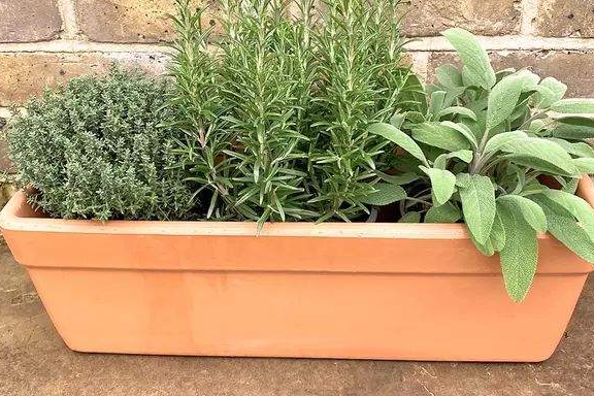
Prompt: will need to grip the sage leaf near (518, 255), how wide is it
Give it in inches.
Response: 1.1 inches

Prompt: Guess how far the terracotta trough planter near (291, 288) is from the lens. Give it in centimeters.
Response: 75.2 centimeters

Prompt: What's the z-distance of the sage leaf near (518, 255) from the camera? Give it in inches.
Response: 27.5 inches

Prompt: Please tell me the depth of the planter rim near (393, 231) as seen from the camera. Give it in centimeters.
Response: 72.2 centimeters

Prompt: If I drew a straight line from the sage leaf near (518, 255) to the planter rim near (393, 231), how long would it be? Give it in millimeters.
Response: 97 millimeters

